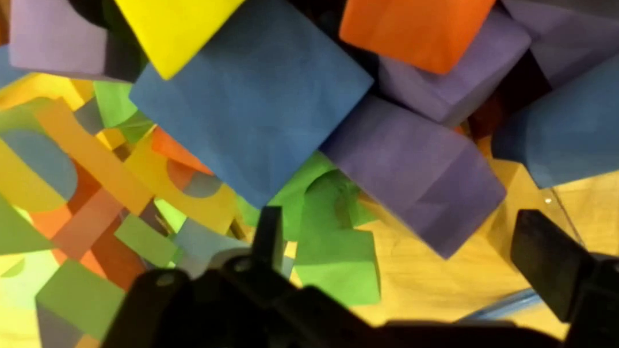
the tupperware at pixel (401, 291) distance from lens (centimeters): no tupperware in view
the surface at (538, 46) z distance from camera (centimeters): 14.8
